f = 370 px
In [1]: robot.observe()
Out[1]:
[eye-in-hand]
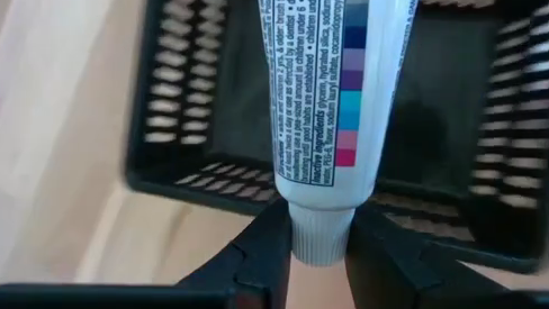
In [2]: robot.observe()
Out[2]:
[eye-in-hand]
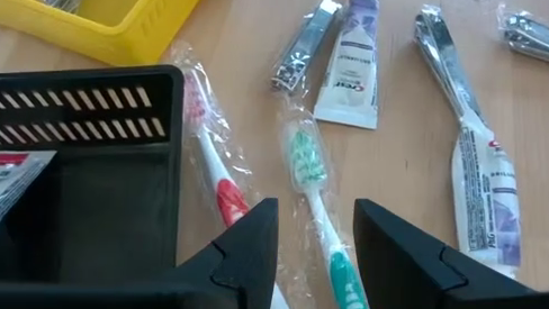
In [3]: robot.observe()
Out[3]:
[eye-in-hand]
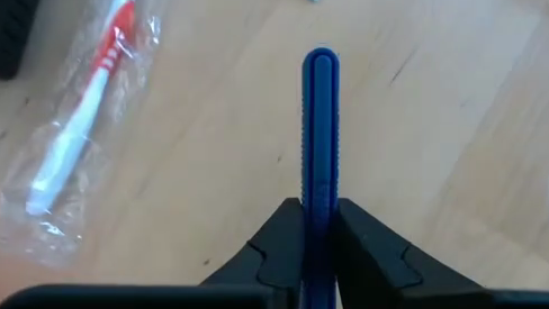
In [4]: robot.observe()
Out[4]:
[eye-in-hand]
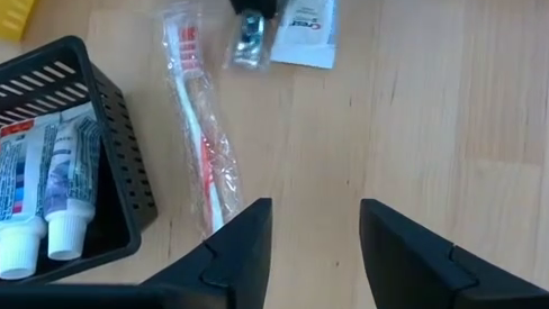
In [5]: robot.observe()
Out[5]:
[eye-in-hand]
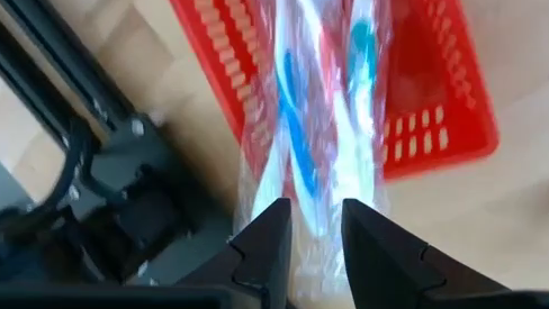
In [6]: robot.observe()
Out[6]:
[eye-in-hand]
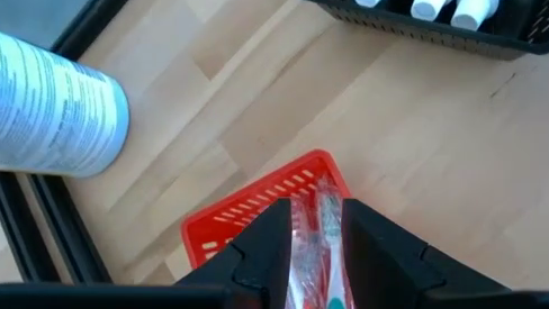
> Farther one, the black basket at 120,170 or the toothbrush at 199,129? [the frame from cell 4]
The more distant is the toothbrush.
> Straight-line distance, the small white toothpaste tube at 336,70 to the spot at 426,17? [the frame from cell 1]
125mm or so.
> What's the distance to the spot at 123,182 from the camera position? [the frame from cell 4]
About 174mm from the camera.
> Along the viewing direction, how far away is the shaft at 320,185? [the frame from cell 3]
It's 97mm away.
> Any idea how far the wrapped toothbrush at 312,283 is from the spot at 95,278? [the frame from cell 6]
About 214mm, straight-line.
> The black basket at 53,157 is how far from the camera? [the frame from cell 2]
The black basket at 53,157 sits about 201mm away.
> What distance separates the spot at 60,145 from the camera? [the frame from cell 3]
Its depth is about 143mm.
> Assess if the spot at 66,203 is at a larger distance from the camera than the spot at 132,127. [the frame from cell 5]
no
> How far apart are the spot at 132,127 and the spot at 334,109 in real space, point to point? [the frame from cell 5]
The distance is about 159mm.
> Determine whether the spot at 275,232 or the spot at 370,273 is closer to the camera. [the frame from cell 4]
The spot at 370,273 is nearer.
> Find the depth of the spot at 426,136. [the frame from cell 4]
It's roughly 203mm from the lens.
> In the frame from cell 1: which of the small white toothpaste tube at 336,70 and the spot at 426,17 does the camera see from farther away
I think the spot at 426,17.
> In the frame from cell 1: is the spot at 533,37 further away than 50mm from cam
yes
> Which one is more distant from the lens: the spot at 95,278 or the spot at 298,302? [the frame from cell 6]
The spot at 95,278 is the farther one.
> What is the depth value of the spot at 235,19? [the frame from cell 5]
197mm from the camera.
